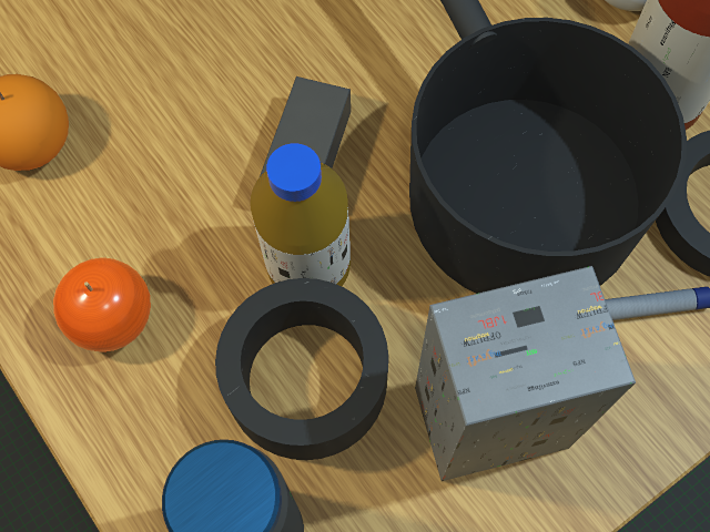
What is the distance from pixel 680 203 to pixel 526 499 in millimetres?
227

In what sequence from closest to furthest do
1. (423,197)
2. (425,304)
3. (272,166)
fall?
1. (272,166)
2. (423,197)
3. (425,304)

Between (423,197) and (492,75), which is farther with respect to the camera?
(492,75)

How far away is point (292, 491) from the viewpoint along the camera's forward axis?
596 mm

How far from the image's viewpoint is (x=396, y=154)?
686 mm

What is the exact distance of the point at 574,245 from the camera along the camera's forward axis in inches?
25.69

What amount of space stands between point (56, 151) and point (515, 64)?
0.33 metres

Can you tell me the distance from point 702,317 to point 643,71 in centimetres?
17.0

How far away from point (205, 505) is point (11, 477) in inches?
35.40

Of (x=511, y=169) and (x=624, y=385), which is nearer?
(x=624, y=385)

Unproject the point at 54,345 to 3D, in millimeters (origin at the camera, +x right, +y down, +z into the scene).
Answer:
(-203, 54, 634)

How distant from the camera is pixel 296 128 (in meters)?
0.66

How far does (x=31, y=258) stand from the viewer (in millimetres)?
659

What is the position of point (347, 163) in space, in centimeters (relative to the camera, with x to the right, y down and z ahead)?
(-0.5, -7.5, 68.4)

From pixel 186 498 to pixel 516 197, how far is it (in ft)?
1.10

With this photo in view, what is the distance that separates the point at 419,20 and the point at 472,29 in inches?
4.90

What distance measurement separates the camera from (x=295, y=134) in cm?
65.6

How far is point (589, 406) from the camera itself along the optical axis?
48.0 centimetres

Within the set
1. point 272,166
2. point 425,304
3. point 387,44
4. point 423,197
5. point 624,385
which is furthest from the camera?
point 387,44

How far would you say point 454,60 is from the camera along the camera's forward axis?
61.7 centimetres

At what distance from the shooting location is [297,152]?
0.53 m

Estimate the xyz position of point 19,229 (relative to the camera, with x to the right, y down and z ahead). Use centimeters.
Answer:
(-23.8, -2.6, 66.7)
